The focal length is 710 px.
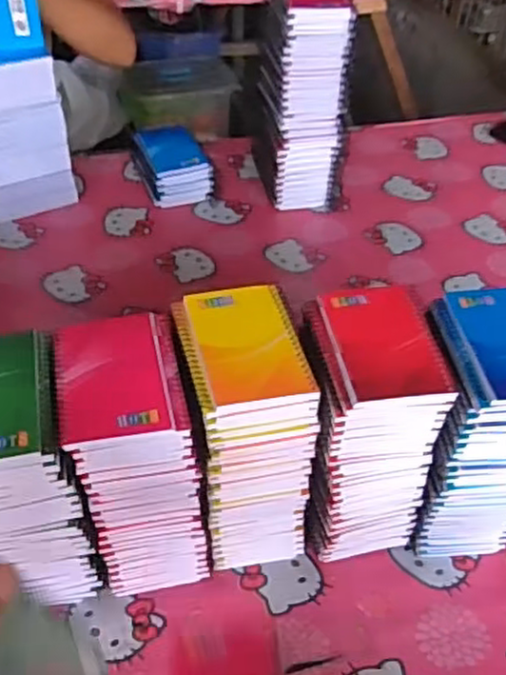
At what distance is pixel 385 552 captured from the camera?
27.40 inches

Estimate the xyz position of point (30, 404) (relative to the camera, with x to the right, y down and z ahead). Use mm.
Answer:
(-165, 50, 521)

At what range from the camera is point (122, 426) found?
0.506 metres

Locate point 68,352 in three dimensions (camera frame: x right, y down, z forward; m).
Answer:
(-0.147, 0.013, 0.565)

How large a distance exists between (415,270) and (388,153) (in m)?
0.347

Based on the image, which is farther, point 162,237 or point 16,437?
point 162,237

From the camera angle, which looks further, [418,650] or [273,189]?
[273,189]

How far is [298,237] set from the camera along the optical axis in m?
1.114

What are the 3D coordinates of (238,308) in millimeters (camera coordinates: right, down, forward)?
(-13, -22, 596)

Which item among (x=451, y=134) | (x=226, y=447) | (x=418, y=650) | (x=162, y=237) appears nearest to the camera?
(x=226, y=447)

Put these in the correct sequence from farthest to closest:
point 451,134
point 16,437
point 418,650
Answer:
point 451,134 → point 418,650 → point 16,437

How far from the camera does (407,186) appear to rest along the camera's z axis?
1.214 meters

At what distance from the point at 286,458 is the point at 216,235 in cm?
58.9

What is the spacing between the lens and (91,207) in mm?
1153

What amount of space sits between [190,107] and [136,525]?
7.089 ft

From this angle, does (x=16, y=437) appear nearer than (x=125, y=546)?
Yes

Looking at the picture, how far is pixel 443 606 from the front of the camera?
0.657 meters

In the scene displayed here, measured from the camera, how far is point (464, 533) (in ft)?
2.220

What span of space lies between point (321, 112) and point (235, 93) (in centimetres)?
153.6

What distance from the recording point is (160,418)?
51.3cm

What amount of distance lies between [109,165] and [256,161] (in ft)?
0.819

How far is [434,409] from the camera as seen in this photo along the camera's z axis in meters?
0.550

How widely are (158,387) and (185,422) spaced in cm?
3.7
